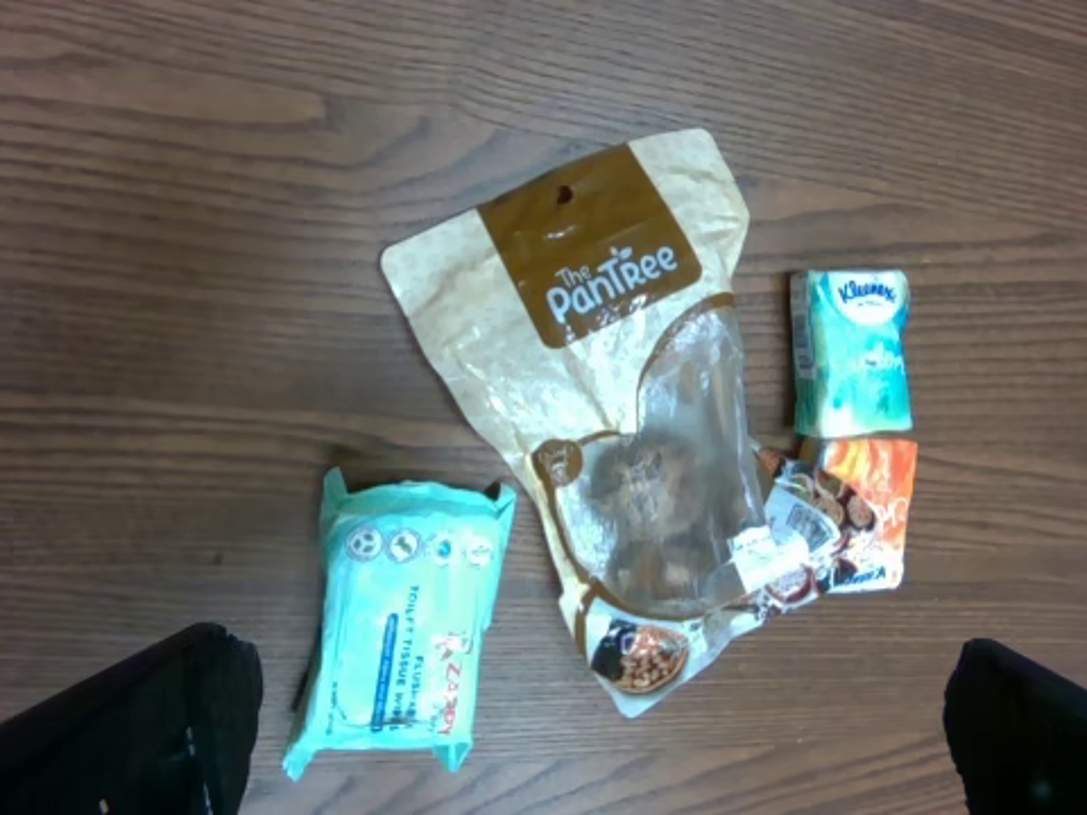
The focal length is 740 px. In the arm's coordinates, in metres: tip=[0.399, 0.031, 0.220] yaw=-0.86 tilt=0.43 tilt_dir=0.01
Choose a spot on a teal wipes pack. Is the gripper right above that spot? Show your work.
Teal wipes pack: at (415, 535)
Going straight down, the gripper lands at: (441, 419)
Gap right in the image ≈ -0.013 m
Gap up in the image ≈ -0.043 m
Image right, in the arm's axes = (cos(yaw), sin(yaw)) = (cos(-0.86), sin(-0.86)) = (0.652, -0.758)
Image up, in the arm's axes = (-sin(yaw), cos(yaw)) = (0.758, 0.652)
Move = gap right × image right + gap up × image up = -0.013 × (0.652, -0.758) + (-0.043) × (0.758, 0.652) = (-0.041, -0.018) m
Target = tip + move = (0.399, 0.031) + (-0.041, -0.018) = (0.358, 0.013) m
Distance to move = √((-0.041)² + (-0.018)²) = 0.045 m
Lined up (within 0.02 m)? 0.045 ≥ 0.02, so no
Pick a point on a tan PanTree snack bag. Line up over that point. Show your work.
Tan PanTree snack bag: at (560, 290)
Going straight down, the gripper lands at: (441, 419)
Gap right in the image ≈ 0.044 m
Gap up in the image ≈ 0.054 m
Image right, in the arm's axes = (cos(yaw), sin(yaw)) = (cos(-0.86), sin(-0.86)) = (0.652, -0.758)
Image up, in the arm's axes = (-sin(yaw), cos(yaw)) = (0.758, 0.652)
Move = gap right × image right + gap up × image up = 0.044 × (0.652, -0.758) + 0.054 × (0.758, 0.652) = (0.070, 0.002) m
Target = tip + move = (0.399, 0.031) + (0.070, 0.002) = (0.469, 0.033) m
Distance to move = √(0.070² + 0.002²) = 0.070 m
Lined up before moving (within 0.02 m)? 0.070 ≥ 0.02, so no
